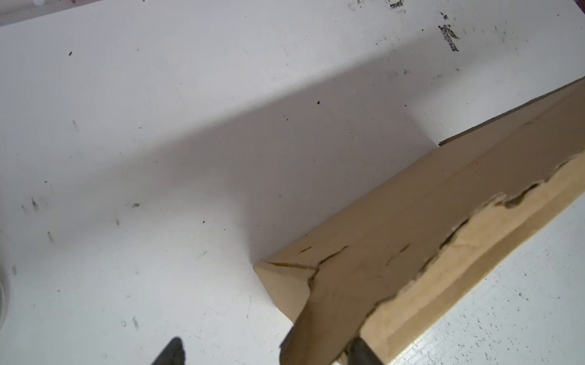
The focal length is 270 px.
Q1. Do you think point (199, 86) or point (428, 16) is closer to the camera?
A1. point (199, 86)

Q2. If you stretched a string from point (570, 226) straight to point (14, 138), how long would it be? No need to be exact.
A2. ~0.68 metres

Q3. Distance from camera: which is greater, point (79, 360) or point (39, 41)?
A3. point (39, 41)

Q4. Say how far point (527, 355) is from point (79, 360). No need to be exact.
A4. ~0.47 metres

